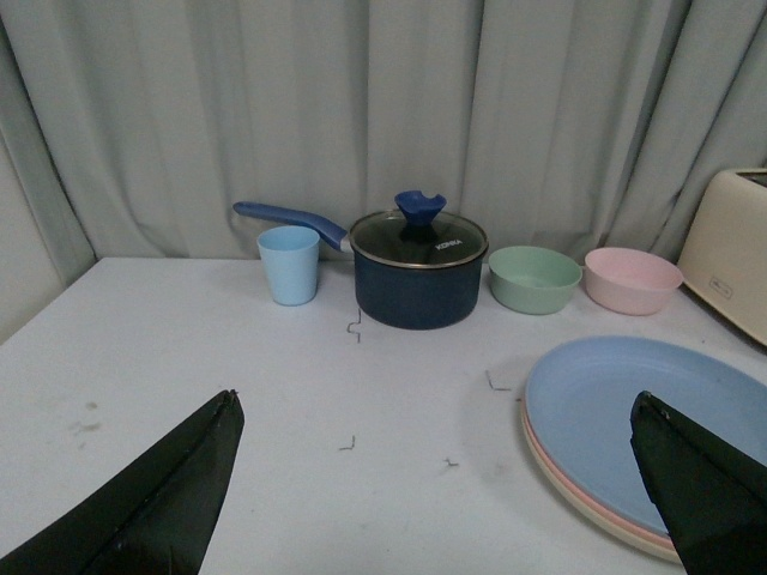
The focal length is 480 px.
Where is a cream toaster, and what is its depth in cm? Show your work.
Pixel: (723, 260)
Opposite edges: (722, 171), (722, 314)
Size in the image = 314 − 171 = 143 px
True size ≈ 18.0 cm
Depth = focal length × true size / size in the image = 480 × 18.0 / 143 = 60.4 cm
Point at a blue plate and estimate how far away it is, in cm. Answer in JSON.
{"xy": [584, 386], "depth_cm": 46.5}
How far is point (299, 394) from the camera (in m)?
0.476
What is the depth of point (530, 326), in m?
0.582
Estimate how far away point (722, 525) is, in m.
0.077
